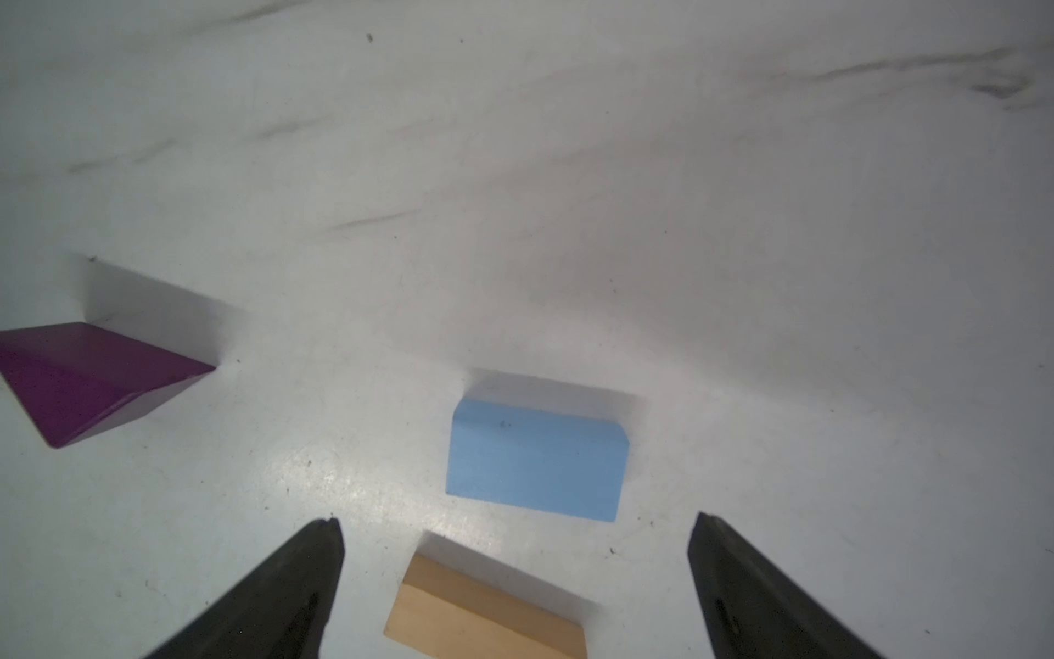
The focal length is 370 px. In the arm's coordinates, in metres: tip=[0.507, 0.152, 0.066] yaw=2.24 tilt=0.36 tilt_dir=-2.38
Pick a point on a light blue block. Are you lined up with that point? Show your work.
Light blue block: pixel (528, 458)
Going straight down, the gripper lands at: (523, 478)
Gap right in the picture ≈ 0.003 m
Gap up in the picture ≈ 0.007 m
Picture right, in the arm's axes = (cos(yaw), sin(yaw)) = (cos(2.24), sin(2.24)) = (-0.620, 0.784)
Picture up, in the arm's axes = (-sin(yaw), cos(yaw)) = (-0.784, -0.620)
Move = gap right × picture right + gap up × picture up = 0.003 × (-0.620, 0.784) + 0.007 × (-0.784, -0.620) = (-0.007, -0.002) m
Goal = tip + move = (0.507, 0.152) + (-0.007, -0.002) = (0.500, 0.150) m
Distance to move = √((-0.007)² + (-0.002)²) = 0.007 m
Lined up (within 0.02 m)? 0.007 < 0.02, so yes
